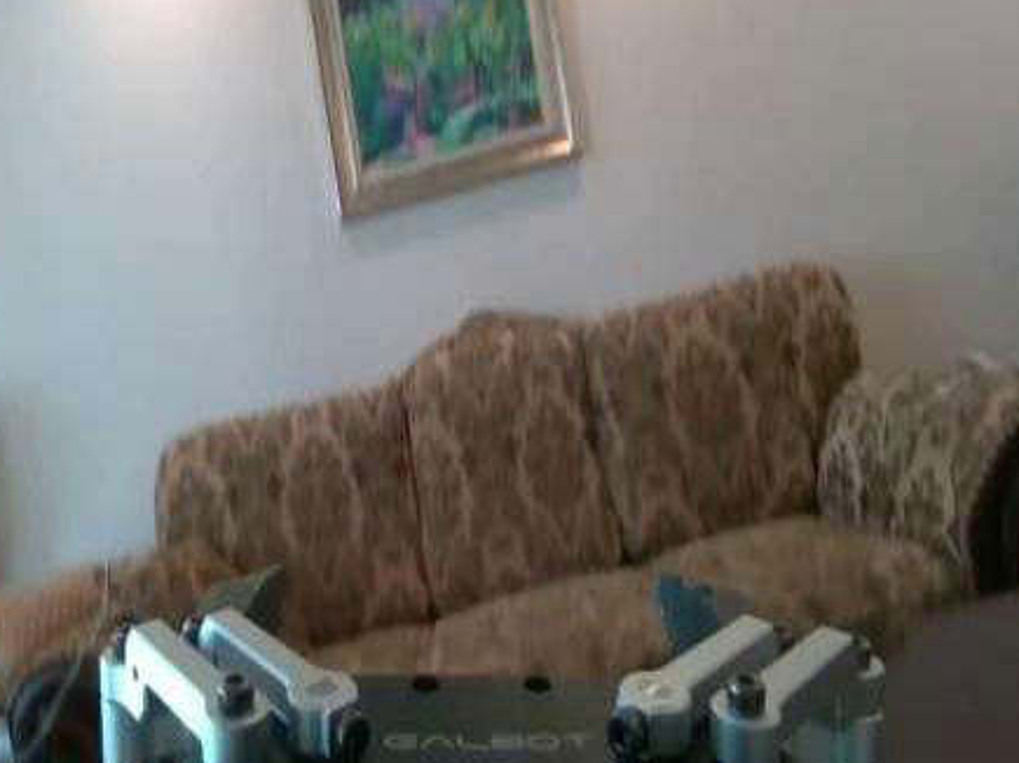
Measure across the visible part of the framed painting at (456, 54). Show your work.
Actual size ≈ 79.3 cm
Edges: (322, 78), (562, 36)
Apparent size = √((562 - 322)² + (78 - 36)²) = 244 px
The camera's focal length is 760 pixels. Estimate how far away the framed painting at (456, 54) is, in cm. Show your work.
Depth = focal length · actual size / apparent size = 760 · 79.3 / 244 = 247.0 cm
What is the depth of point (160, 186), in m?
2.53
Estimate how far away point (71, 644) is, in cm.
160.3
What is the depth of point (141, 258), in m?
2.52
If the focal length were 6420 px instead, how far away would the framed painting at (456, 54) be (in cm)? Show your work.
Depth = focal length · actual size / apparent size = 6420 · 79.3 / 244 = 2086.5 cm
